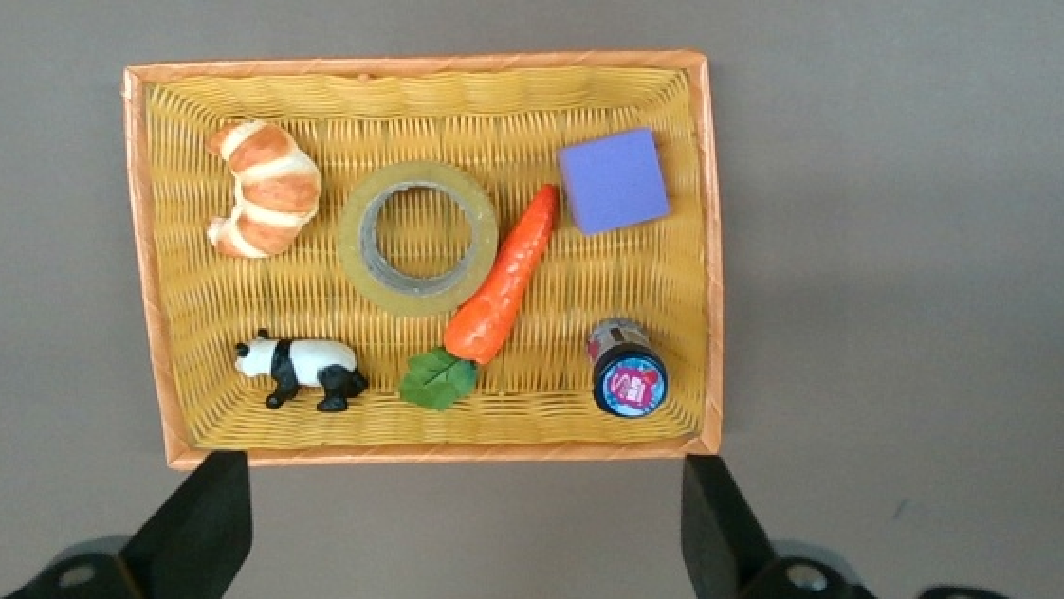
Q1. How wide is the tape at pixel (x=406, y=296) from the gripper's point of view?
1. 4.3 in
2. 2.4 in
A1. 1

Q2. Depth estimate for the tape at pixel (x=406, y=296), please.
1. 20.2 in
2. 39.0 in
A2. 1

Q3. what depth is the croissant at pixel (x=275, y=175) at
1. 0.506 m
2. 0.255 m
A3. 1

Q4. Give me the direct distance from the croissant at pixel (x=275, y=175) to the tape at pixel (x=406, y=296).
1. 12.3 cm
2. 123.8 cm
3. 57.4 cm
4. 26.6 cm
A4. 1

